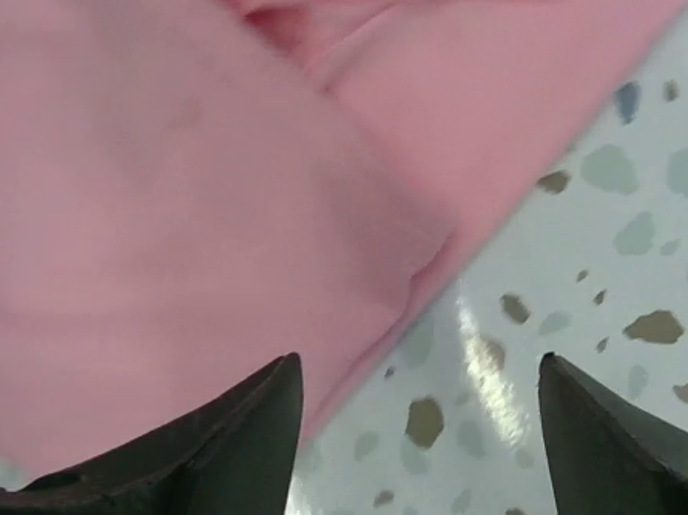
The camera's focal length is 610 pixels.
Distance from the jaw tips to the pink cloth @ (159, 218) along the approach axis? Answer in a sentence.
Ignoring sideways offset, the pink cloth @ (159, 218) is ahead of the fingertips along the gripper's pointing direction by 8.6 cm.

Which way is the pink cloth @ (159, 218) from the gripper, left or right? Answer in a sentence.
The side of the gripper that the pink cloth @ (159, 218) is on is the left.

